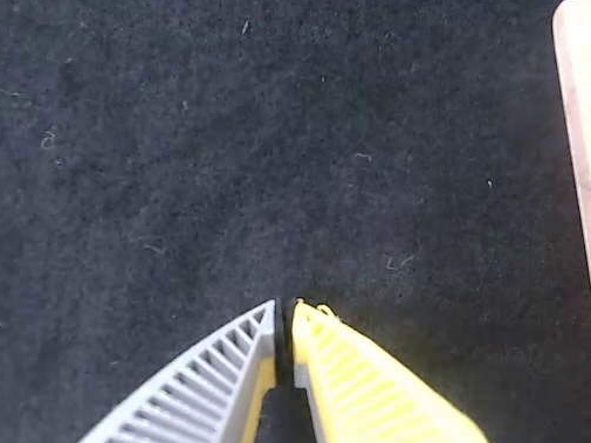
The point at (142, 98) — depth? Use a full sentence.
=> The distance from the camera to the point at (142, 98) is 15.9 centimeters.
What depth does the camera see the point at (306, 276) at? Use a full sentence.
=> Relative to the camera, the point at (306, 276) sits at a depth of 14.4 centimeters.
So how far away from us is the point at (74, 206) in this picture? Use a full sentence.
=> The distance between the lens and the point at (74, 206) is 15.4 centimeters.
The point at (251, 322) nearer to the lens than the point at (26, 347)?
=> Yes.
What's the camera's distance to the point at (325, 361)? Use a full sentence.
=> Looking through the camera, the point at (325, 361) is about 10.6 centimeters away.
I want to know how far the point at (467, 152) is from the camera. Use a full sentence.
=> The range from the camera to the point at (467, 152) is 14.5 centimeters.
